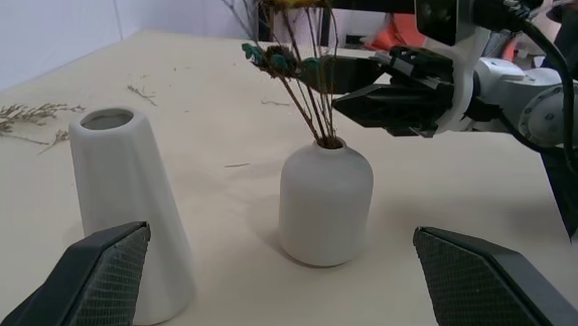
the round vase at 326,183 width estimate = 2.6 in
